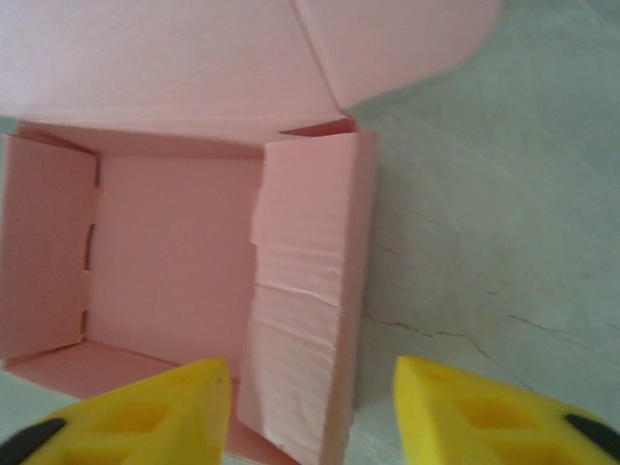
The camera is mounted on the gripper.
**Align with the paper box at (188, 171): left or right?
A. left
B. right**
A

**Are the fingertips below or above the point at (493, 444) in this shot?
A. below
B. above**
B

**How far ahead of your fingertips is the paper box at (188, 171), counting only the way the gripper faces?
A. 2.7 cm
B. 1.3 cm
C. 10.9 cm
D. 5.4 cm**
C

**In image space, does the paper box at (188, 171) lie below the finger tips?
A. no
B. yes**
A

